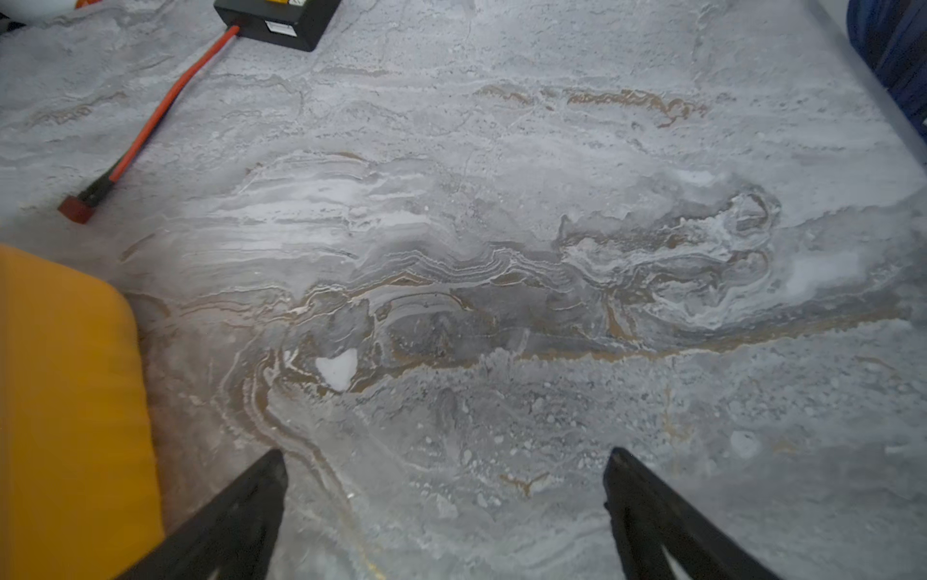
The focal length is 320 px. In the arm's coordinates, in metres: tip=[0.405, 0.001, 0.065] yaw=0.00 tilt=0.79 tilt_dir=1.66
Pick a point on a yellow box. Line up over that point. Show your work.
Yellow box: at (65, 402)
Going straight down, the gripper lands at: (463, 443)
Offset right in the picture ~ -0.153 m
Offset up in the picture ~ 0.016 m
Picture right, in the arm's axes = (cos(yaw), sin(yaw)) = (cos(0.00), sin(0.00)) = (1.000, 0.000)
Picture up, in the arm's axes = (-sin(yaw), cos(yaw)) = (0.000, 1.000)
Move = offset right * picture right + offset up * picture up = -0.153 * (1.000, 0.000) + 0.016 * (0.000, 1.000) = (-0.153, 0.016) m
Goal = tip + move = (0.405, 0.001) + (-0.153, 0.016) = (0.252, 0.017) m
Length of the move = sqrt((-0.153)**2 + 0.016**2) = 0.154 m
Already lined up (within 0.02 m)? 0.154 >= 0.02, so no
